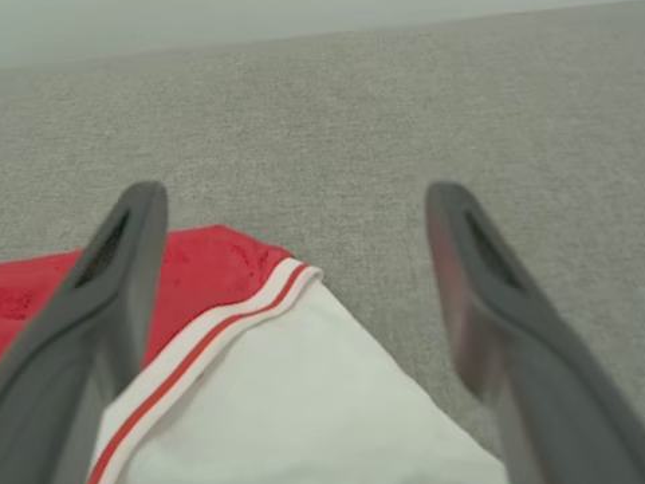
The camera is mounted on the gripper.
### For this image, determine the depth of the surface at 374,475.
Close to 200 millimeters.

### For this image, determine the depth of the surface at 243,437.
Close to 213 millimeters.

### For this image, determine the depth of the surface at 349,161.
Close to 312 millimeters.

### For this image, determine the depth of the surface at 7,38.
Close to 602 millimeters.

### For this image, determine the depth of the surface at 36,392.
Close to 72 millimeters.

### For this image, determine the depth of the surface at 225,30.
Close to 603 millimeters.

